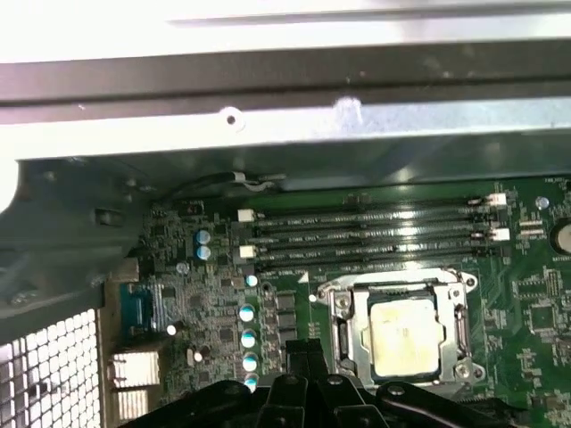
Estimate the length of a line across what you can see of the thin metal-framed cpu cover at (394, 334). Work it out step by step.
Actual size ≈ 8.2 cm
Opposite edges: (331, 339), (467, 330)
Size in pixels = √((467 − 331)² + (339 − 330)²) = 136 px
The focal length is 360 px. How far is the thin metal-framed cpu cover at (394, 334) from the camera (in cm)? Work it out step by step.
Distance = focal length × actual size ÷ size in pixels = 360 × 8.2 ÷ 136 = 21.7 cm
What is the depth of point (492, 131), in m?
0.07
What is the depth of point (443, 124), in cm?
7.0
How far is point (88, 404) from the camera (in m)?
0.16
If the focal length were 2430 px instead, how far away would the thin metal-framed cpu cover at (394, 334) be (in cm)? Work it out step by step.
Distance = focal length × actual size ÷ size in pixels = 2430 × 8.2 ÷ 136 = 146.5 cm
